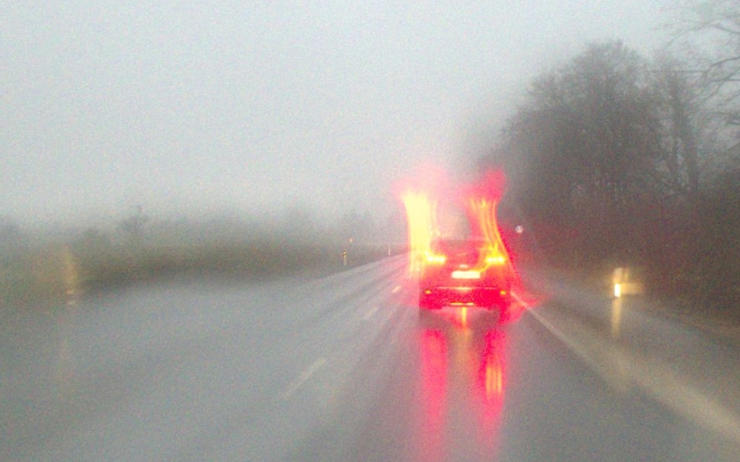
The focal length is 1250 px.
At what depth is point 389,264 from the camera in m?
22.6

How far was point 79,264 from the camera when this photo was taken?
2005cm

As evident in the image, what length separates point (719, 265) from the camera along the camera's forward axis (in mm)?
28620

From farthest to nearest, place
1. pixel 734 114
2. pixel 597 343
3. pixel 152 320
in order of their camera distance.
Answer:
1. pixel 734 114
2. pixel 152 320
3. pixel 597 343

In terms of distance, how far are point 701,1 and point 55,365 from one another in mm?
26152

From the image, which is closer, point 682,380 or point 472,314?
point 682,380

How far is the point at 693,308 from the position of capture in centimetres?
2992

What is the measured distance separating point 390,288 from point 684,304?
11.2 m

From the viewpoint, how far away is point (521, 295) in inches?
888

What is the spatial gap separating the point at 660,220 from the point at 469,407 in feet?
59.9

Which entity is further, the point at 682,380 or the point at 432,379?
the point at 432,379

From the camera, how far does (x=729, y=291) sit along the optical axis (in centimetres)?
2737

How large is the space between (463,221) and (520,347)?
2.41 metres

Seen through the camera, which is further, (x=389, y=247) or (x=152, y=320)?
(x=152, y=320)

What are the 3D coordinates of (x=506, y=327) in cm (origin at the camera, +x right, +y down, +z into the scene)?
(248, 167, 2246)

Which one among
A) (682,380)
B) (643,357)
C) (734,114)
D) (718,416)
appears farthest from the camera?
(734,114)

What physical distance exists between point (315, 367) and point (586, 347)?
14.6 feet

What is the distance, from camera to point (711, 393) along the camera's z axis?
13.6 metres

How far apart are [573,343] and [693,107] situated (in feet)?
73.1

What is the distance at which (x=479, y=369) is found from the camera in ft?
73.6

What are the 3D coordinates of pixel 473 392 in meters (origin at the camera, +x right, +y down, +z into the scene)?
(1.87, 2.79, 22.43)

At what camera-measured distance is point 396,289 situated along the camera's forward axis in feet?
74.2

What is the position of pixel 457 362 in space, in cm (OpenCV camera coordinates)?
(158, 226, 2247)
